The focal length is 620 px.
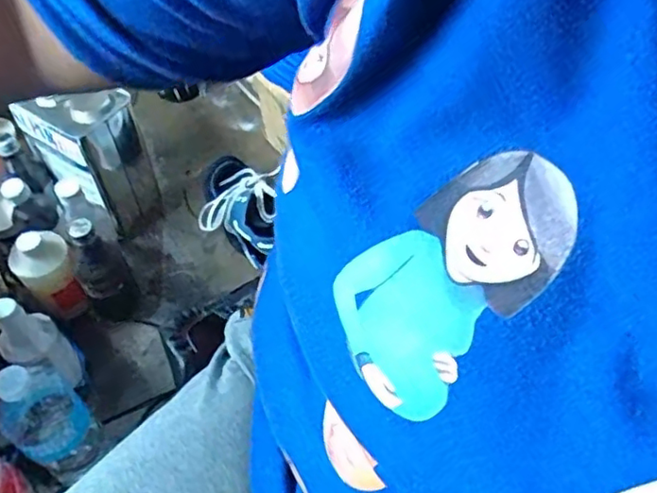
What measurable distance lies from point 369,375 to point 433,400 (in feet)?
0.076

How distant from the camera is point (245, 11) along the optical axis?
9.42 inches

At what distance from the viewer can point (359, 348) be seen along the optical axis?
20.0 centimetres

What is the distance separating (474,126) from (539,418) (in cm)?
8.7

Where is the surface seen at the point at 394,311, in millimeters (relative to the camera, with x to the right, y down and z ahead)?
(20, 20, 190)

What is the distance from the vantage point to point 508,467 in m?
0.181

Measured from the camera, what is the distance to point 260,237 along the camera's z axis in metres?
0.864

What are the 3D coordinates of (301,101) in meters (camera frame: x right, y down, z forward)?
(-0.009, -0.047, 0.201)

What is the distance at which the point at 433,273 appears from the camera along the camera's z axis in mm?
185

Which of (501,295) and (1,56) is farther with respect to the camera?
(1,56)

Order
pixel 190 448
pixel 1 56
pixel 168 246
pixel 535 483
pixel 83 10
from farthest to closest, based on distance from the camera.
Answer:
pixel 168 246 > pixel 190 448 > pixel 1 56 > pixel 83 10 > pixel 535 483

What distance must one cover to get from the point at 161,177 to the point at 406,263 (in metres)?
0.941

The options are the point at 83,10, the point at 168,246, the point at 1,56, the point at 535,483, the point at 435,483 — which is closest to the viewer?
the point at 535,483

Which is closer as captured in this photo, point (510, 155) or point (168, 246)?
point (510, 155)

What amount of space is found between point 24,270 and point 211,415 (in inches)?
20.89

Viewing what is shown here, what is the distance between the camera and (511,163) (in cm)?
18.3

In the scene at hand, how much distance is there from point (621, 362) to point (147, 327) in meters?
0.809

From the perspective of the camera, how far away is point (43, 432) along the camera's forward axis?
63.2 centimetres

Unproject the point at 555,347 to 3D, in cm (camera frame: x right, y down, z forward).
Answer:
(6.5, 2.9, 17.6)

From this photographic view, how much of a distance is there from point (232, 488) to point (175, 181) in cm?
77.7

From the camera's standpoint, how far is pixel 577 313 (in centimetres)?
17.5

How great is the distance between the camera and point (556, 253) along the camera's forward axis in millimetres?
177

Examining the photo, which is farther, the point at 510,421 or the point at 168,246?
the point at 168,246
